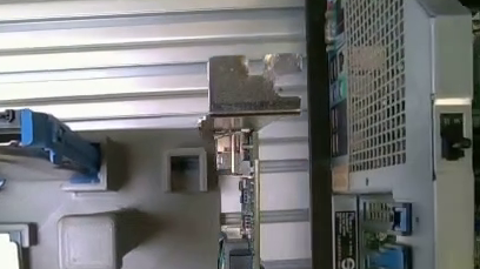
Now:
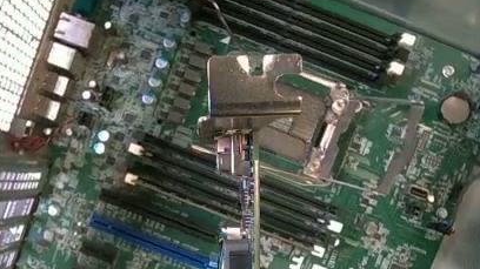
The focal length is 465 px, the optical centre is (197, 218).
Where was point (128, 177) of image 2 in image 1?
hidden
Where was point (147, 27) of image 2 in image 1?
hidden
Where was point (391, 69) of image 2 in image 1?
out of view
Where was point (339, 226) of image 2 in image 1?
out of view
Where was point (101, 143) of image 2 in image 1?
hidden
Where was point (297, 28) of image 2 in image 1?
out of view
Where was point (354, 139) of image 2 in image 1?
out of view
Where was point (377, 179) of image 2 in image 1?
out of view
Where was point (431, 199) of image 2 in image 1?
out of view
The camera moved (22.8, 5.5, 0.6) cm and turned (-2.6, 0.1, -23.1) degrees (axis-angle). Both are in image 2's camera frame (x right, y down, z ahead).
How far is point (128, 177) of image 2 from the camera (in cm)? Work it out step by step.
Same point in image 1: hidden, so can't triangulate
Depth by eye ≈ 31.6 cm
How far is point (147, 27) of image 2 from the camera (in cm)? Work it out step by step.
Same point in image 1: hidden, so can't triangulate
Depth by eye ≈ 32.7 cm
